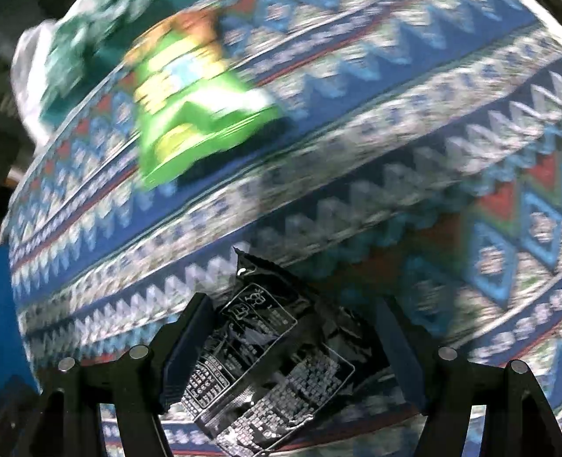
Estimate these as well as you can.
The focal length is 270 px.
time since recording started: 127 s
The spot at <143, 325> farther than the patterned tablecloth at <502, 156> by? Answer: 62 millimetres
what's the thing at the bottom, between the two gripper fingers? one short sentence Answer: it's a shiny black packet with small pale print on it.
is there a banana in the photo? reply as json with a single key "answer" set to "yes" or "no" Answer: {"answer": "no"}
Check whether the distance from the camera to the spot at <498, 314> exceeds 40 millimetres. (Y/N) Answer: Y
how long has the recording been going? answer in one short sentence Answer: it's been going for 127 seconds.
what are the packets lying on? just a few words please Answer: a patterned cloth
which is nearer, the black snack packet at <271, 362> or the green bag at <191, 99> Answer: The black snack packet
